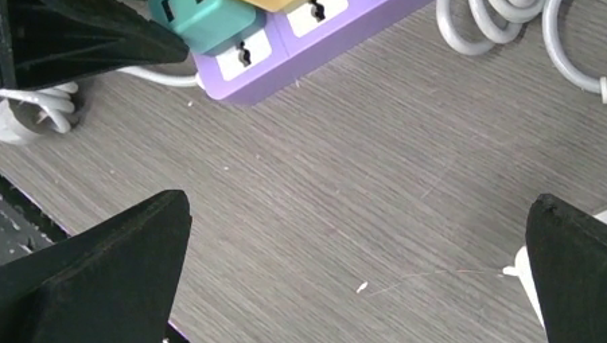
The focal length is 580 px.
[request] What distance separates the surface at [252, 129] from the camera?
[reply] approx. 355 millimetres
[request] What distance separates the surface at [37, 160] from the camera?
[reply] approx. 444 millimetres
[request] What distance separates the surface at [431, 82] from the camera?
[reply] approx. 301 millimetres
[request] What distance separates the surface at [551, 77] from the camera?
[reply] approx. 273 millimetres
